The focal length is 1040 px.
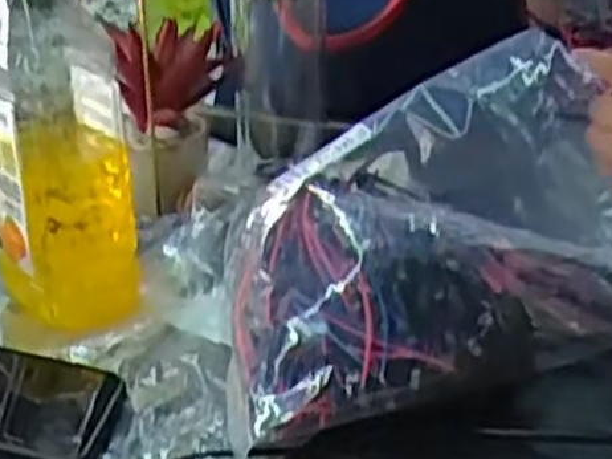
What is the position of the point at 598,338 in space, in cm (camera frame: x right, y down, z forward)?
(15.5, 5.8, 55.7)

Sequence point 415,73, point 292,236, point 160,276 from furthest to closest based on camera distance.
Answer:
point 415,73, point 160,276, point 292,236

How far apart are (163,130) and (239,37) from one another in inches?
3.91

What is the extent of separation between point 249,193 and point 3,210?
6.92 inches

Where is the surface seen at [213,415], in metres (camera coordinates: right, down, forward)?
(-0.046, 0.093, 0.517)

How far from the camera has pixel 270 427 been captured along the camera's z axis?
1.548 feet

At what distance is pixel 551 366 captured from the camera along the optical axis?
0.543 m

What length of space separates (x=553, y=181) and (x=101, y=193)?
0.276 meters

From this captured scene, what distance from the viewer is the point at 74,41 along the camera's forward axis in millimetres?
615

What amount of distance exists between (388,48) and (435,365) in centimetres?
30.0

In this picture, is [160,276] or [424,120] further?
[160,276]

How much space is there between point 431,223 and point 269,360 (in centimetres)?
11.3

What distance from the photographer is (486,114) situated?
0.556 metres

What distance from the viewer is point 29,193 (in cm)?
59.0

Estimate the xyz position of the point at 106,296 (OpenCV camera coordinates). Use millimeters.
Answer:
(-122, 41, 632)

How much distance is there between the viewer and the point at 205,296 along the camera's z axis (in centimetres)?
63.6

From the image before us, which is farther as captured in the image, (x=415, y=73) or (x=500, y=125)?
(x=415, y=73)

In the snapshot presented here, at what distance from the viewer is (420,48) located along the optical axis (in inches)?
28.26

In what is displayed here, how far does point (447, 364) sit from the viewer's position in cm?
50.8

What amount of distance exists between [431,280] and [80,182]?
22.2 cm

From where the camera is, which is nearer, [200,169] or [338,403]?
[338,403]

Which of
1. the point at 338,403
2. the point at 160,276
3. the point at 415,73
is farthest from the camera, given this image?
the point at 415,73

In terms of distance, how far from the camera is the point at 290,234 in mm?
551
